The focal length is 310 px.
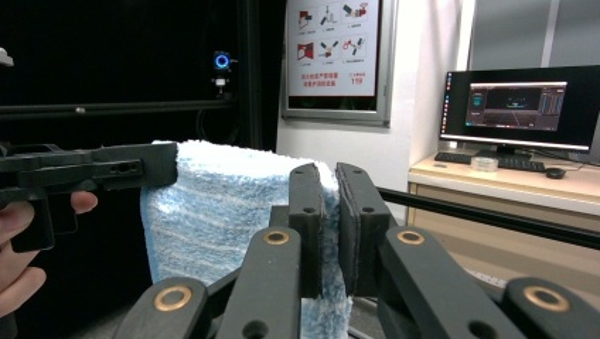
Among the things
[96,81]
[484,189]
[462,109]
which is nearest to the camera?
[96,81]

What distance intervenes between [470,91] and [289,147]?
0.97 m

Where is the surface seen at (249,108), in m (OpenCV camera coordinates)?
(-0.239, -0.295, 1.481)

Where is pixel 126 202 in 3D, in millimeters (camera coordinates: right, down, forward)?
(-791, 154, 1402)

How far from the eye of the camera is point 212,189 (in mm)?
167

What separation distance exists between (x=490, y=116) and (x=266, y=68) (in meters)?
1.12

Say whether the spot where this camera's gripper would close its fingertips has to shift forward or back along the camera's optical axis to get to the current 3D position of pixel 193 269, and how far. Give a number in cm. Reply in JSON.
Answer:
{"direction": "forward", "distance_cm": 6.9}

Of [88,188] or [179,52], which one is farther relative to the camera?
[179,52]

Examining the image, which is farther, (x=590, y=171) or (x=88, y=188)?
(x=590, y=171)

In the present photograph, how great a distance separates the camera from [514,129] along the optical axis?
142.9 cm

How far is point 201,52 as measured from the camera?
4.534 feet

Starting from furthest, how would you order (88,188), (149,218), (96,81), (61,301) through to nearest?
(61,301), (96,81), (149,218), (88,188)

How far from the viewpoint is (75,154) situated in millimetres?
161

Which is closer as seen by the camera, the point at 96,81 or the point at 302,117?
the point at 96,81

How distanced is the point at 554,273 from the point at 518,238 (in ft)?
0.53

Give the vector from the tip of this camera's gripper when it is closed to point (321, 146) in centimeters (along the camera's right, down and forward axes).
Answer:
(10.9, -12.7, 150.5)

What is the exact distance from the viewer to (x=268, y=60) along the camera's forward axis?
1519 millimetres

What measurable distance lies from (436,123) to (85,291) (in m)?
1.84

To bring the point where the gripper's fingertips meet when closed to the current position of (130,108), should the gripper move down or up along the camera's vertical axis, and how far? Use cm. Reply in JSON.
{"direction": "up", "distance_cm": 23.3}

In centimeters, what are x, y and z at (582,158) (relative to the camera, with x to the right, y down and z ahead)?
(124.0, -4.5, 133.8)

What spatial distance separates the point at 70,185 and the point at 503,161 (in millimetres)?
1588

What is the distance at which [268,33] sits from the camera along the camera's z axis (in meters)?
1.49

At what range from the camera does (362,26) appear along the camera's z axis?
53.26 inches

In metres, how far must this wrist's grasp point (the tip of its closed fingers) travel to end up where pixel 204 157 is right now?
0.09

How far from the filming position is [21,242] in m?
0.16

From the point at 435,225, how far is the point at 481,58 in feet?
3.19

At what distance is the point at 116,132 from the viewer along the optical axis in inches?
46.85
